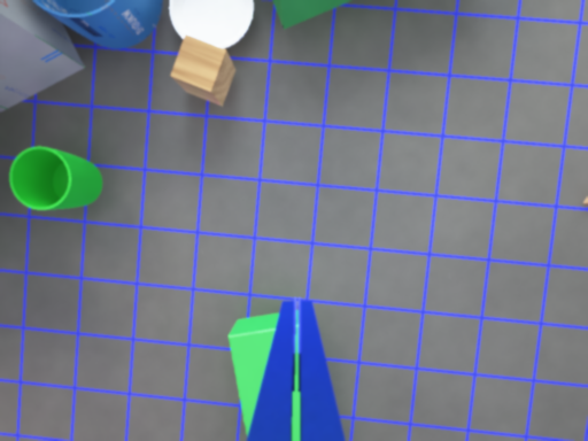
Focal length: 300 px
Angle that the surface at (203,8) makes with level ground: 0 deg
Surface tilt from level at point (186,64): 0 deg
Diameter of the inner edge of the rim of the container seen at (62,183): 1.3 inches
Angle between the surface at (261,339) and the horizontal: 0 deg
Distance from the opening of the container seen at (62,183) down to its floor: 1.1 inches
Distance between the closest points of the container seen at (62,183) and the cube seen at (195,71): 3.0 inches
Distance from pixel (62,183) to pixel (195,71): 4.7 inches
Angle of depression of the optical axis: 87 deg
